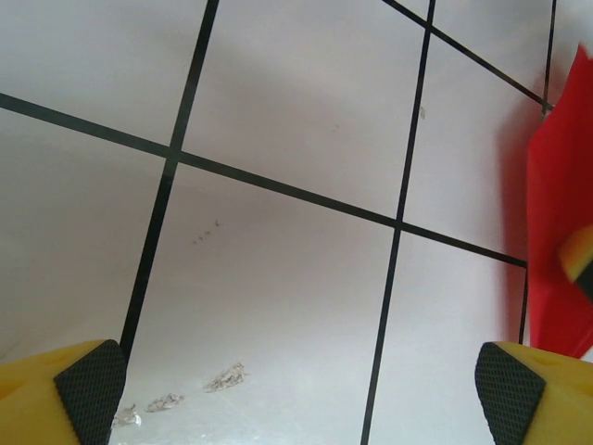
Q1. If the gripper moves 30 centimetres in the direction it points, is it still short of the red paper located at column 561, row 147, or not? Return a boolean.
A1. False

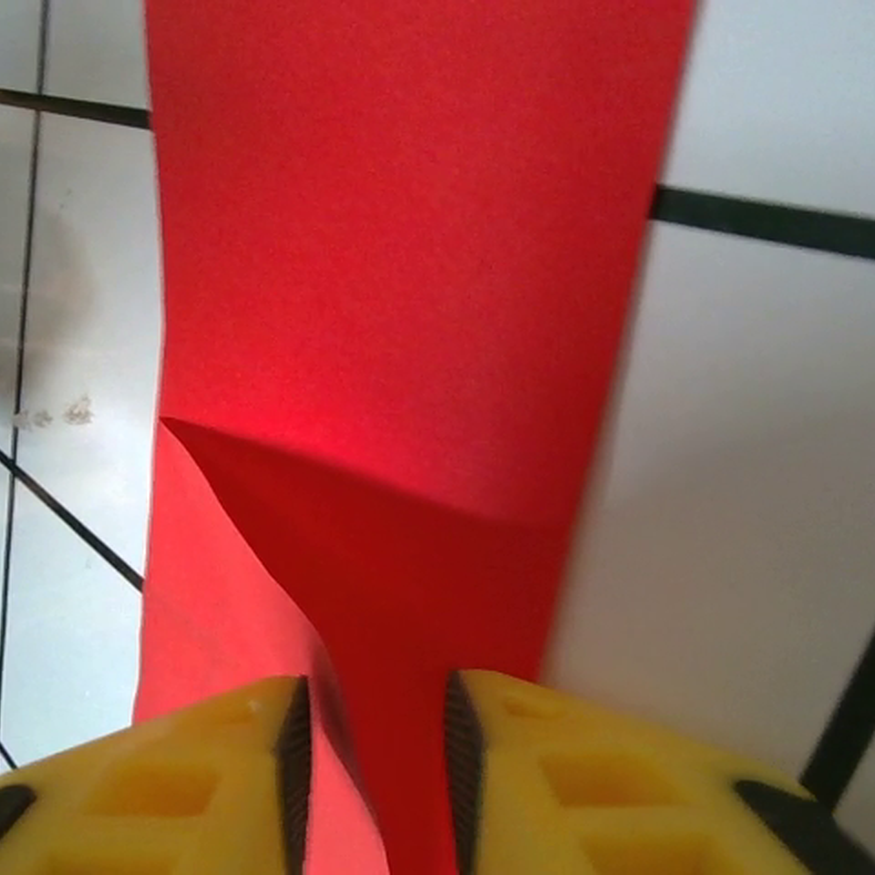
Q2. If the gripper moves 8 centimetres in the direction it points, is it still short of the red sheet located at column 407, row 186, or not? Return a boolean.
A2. False

